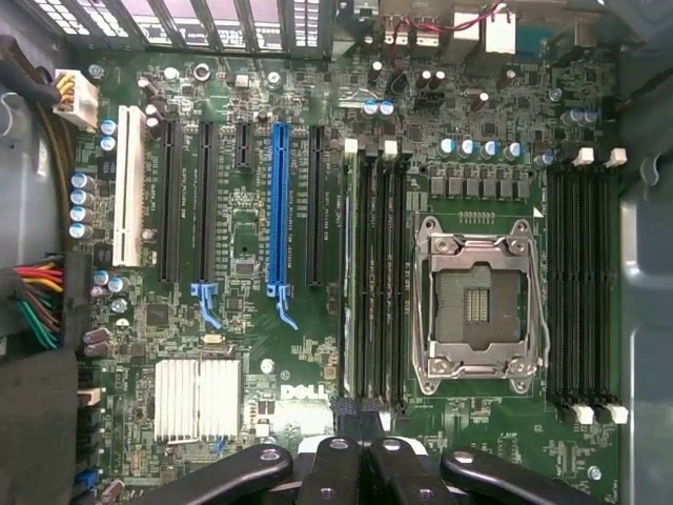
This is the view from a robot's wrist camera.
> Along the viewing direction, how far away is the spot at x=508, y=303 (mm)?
~245 mm
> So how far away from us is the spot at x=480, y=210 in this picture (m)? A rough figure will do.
~0.25 m
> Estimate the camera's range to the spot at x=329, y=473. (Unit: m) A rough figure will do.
~0.08 m
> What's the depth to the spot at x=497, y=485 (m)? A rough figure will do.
~0.08 m
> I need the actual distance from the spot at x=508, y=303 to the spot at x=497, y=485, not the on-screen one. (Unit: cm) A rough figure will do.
~18 cm
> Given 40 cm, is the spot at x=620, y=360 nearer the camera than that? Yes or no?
yes
